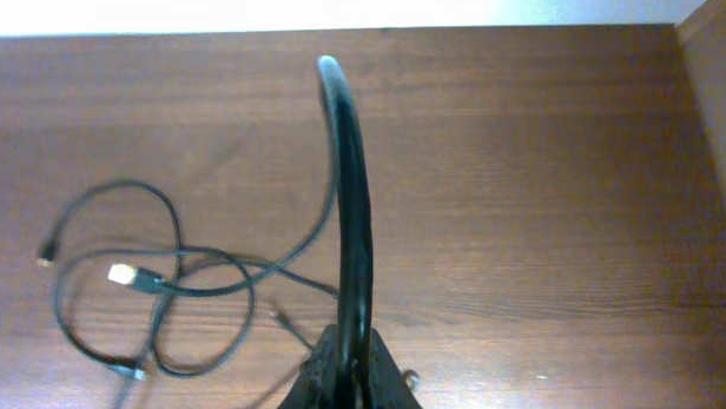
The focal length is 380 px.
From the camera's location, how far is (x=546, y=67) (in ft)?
1.835

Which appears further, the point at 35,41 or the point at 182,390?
the point at 35,41

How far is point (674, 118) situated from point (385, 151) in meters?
0.413

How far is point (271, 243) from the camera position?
0.477 meters

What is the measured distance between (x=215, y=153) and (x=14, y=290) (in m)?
0.289

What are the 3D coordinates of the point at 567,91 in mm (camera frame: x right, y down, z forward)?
(293, -162, 549)

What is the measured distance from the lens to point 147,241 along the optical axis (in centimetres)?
47.3

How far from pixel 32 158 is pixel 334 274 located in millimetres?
433

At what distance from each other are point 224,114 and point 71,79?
0.230 m

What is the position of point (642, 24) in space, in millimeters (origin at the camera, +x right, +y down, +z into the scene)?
(426, -275, 585)

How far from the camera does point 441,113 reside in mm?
533

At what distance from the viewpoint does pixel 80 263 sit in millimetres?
463

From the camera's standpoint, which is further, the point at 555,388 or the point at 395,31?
the point at 395,31

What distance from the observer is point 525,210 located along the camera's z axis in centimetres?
49.9

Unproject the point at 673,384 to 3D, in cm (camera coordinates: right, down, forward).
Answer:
(36.0, 20.9, 44.6)

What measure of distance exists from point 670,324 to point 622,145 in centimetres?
23.6

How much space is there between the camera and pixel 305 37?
56.2 centimetres

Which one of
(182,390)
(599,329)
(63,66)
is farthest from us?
(63,66)

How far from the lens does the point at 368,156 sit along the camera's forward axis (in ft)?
1.683

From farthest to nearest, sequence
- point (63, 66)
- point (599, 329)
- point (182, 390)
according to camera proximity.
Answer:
point (63, 66)
point (599, 329)
point (182, 390)

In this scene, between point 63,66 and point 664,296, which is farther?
point 63,66

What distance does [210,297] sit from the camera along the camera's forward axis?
0.457 meters

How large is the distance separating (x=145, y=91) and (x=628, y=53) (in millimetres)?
705
